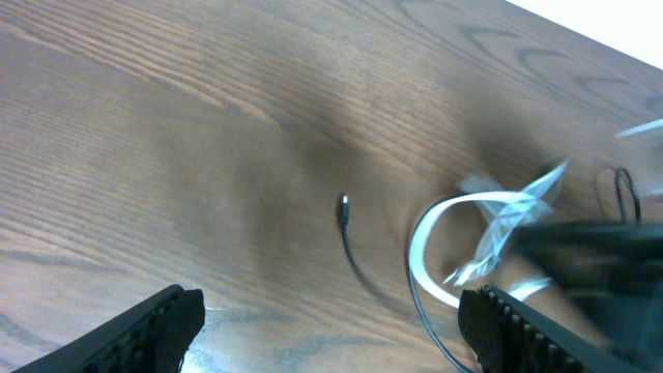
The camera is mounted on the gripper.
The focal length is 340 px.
(1) the depth at the spot at (392, 159) (m)?
Solution: about 0.385 m
(2) how much deeper in the frame is the spot at (432, 52) than the spot at (635, 239)
Report lengths in m.
Solution: about 0.276 m
(3) Of the spot at (55, 202) and the spot at (513, 314), which sits deeper in the scene?
Solution: the spot at (55, 202)
(4) Depth estimate for the spot at (434, 89), please. Report lengths in m.
Solution: about 0.433 m
(5) For this image, determine the depth of the spot at (48, 149). Report lengths in m.
Solution: about 0.300 m
